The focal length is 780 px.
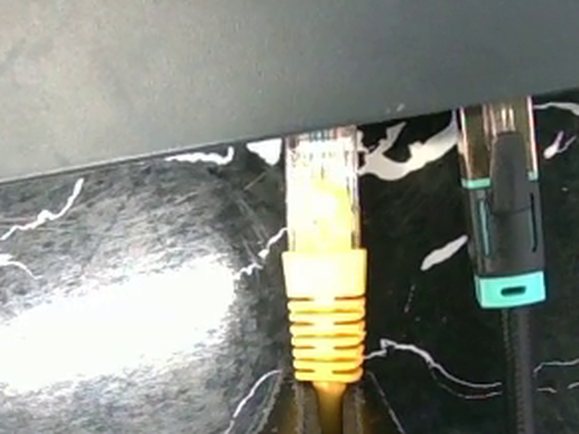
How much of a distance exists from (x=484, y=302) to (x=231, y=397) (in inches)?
2.12

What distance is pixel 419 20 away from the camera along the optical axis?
4.57 inches

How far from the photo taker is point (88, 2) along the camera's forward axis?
0.391 ft

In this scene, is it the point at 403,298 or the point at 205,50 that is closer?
the point at 205,50

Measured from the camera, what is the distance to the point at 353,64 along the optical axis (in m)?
0.118

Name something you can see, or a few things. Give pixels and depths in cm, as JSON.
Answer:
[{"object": "plug", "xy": [324, 228], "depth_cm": 12.5}]

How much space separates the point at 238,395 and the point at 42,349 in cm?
3.9

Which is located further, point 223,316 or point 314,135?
point 223,316

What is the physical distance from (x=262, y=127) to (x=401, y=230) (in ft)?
0.130

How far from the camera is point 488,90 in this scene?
0.382 ft

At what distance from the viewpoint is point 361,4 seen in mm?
116

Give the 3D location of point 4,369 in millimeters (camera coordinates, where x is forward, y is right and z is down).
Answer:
(154, -56, 30)

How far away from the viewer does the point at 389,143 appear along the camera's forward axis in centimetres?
14.4

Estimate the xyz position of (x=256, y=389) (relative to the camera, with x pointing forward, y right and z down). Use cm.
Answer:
(15.1, -0.6, 3.4)

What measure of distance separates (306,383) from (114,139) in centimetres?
5.0

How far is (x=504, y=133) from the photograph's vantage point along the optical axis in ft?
0.392

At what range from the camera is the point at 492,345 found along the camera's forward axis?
0.147 m

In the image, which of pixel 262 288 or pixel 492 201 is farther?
pixel 262 288
